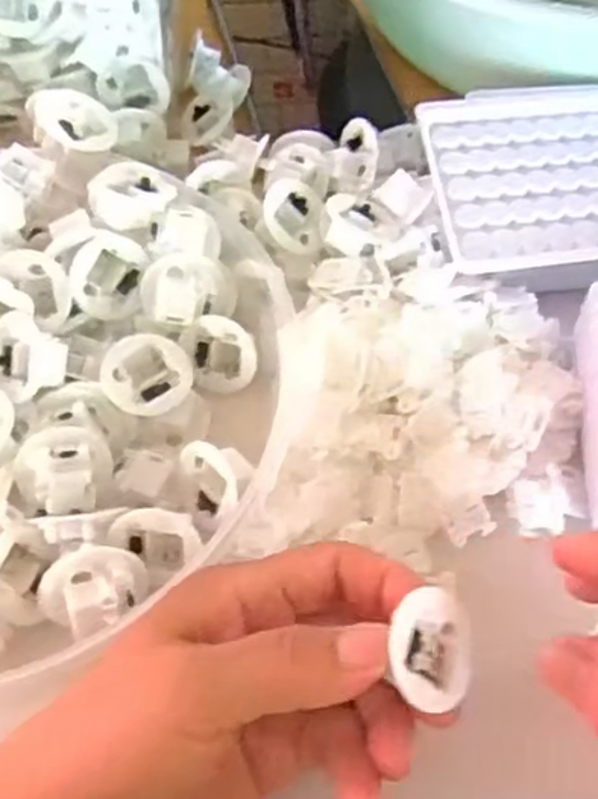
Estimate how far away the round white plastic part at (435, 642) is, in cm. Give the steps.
Edges: (430, 585), (429, 714)
Actual span: about 3.6 cm
Span in the image = sqrt((430 - 429)^2 + (714 - 585)^2) = 129 px
Focal length: about 870 px
Distance = focal length * actual span / span in the image = 870 * 3.6 / 129 = 24.3 cm
